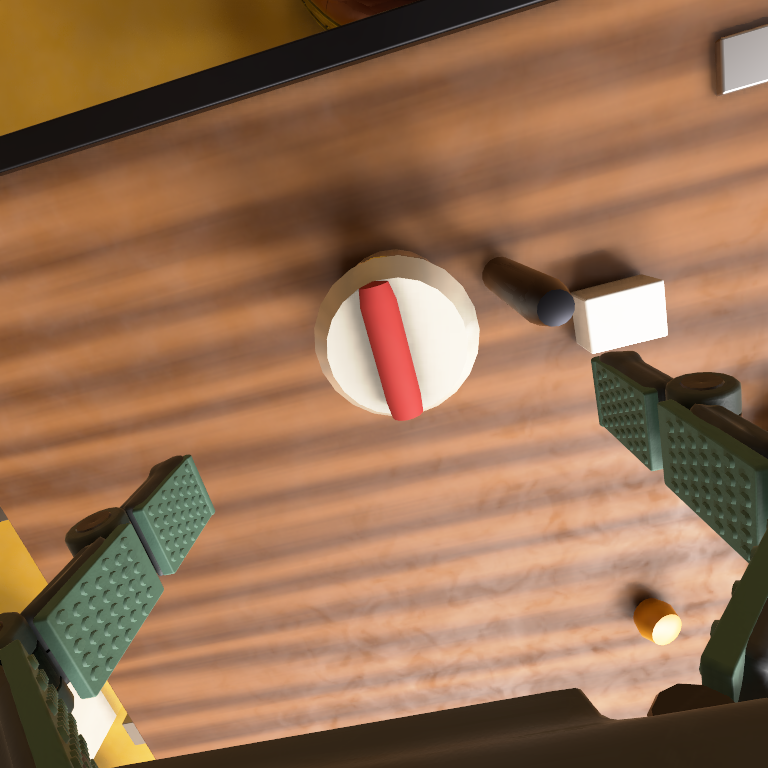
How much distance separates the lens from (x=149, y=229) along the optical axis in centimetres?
38.2

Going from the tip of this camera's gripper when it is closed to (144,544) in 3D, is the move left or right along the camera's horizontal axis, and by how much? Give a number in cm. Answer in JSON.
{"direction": "left", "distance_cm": 7.4}

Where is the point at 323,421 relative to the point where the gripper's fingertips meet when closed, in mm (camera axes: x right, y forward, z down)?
(-56, 266, 14)

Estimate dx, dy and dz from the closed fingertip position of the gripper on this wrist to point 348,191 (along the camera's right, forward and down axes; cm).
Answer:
(-2.9, 20.2, -16.4)

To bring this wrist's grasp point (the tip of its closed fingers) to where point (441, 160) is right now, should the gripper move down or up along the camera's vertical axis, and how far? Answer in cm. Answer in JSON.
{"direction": "up", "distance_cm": 18.4}

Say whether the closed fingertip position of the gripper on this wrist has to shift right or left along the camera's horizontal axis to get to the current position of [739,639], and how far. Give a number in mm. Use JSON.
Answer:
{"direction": "right", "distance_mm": 41}

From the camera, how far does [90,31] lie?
3.481 ft

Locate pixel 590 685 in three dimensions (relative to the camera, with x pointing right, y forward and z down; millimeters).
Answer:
(226, 538, 330)

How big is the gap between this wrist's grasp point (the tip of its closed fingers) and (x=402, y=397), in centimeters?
9.8

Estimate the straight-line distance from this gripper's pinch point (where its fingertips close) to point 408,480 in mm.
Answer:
294

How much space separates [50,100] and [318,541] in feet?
4.009

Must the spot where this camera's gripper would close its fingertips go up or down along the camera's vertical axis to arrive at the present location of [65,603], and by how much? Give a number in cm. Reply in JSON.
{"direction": "down", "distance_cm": 3.0}

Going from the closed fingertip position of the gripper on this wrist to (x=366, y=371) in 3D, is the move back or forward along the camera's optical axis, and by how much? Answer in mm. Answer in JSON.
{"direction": "forward", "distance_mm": 113}

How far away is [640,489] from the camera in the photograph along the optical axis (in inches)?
17.91

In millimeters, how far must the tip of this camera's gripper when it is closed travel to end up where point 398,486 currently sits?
298

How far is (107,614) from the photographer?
4.70 inches

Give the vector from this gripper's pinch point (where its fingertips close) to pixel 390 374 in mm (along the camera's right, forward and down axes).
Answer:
(1, 93, -24)

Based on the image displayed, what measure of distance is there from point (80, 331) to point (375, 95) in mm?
301

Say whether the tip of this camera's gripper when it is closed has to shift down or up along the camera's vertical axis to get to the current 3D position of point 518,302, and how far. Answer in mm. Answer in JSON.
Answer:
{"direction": "up", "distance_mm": 66}

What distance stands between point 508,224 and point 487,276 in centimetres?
4.6
